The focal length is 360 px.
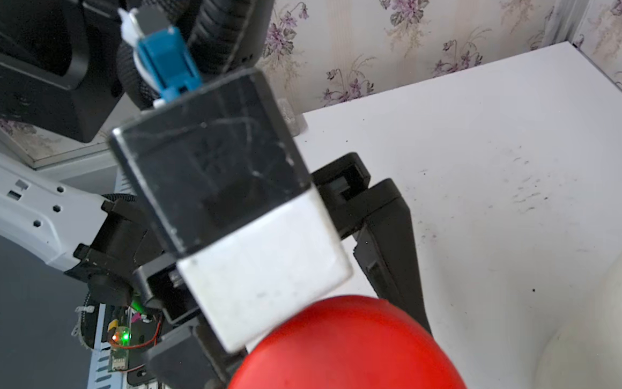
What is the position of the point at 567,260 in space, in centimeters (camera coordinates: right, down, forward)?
(32.4, 7.8, 42.0)

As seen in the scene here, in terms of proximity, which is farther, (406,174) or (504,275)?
(406,174)

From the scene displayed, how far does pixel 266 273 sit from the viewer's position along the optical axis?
84 millimetres

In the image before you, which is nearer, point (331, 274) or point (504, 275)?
point (331, 274)

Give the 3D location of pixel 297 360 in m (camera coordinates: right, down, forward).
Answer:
(-0.003, 0.036, 0.084)

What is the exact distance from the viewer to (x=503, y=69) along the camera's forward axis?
0.64 m

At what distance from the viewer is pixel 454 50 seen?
2.255 feet

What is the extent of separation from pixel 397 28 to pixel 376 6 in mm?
59

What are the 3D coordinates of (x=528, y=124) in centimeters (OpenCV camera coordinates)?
(35.6, -10.5, 55.6)

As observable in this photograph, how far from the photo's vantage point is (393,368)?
3.17 inches

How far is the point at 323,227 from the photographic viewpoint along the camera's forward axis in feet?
0.28

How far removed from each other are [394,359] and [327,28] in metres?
0.61

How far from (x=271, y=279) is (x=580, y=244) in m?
0.50

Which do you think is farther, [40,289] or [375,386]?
[40,289]

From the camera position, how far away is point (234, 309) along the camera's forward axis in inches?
3.27

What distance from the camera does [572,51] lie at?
63.9 centimetres

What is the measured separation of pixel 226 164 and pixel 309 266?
0.094ft

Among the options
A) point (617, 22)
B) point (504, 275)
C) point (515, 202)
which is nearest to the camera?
point (504, 275)

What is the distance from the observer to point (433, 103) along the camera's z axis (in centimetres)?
61.9

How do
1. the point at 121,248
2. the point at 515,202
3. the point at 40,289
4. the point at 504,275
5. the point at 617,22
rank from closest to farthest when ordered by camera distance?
the point at 121,248
the point at 504,275
the point at 515,202
the point at 40,289
the point at 617,22

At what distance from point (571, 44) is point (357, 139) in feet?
1.60

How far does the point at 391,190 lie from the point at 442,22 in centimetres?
58.1

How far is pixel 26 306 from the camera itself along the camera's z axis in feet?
1.70
